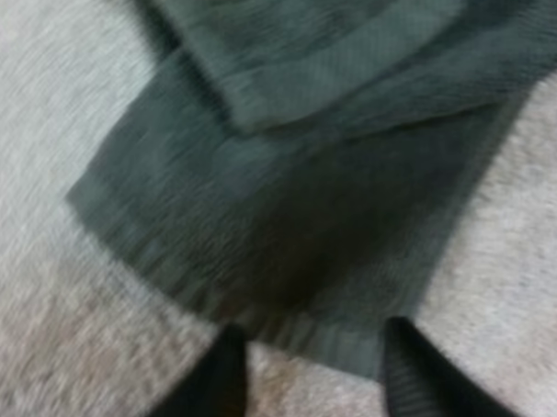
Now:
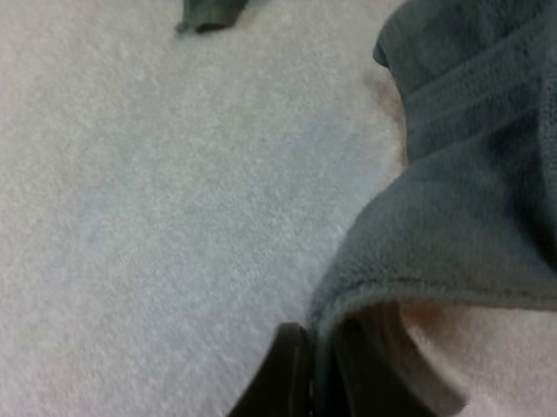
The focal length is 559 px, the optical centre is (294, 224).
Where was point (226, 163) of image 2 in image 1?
out of view
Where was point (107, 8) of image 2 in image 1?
out of view
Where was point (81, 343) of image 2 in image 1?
out of view
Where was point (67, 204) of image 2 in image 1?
out of view
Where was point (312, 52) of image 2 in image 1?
out of view
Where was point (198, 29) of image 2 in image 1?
out of view
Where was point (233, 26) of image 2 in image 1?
out of view
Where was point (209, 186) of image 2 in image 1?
out of view
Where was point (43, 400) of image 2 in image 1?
out of view
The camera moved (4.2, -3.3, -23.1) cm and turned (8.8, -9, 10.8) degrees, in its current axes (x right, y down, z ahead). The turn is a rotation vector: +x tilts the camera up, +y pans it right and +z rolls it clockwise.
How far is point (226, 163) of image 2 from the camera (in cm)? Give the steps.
Match in image 1: out of view, so can't triangulate
Depth by eye ≈ 45.7 cm
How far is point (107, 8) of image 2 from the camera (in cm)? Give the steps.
Match in image 1: out of view, so can't triangulate
Depth by eye ≈ 52.3 cm
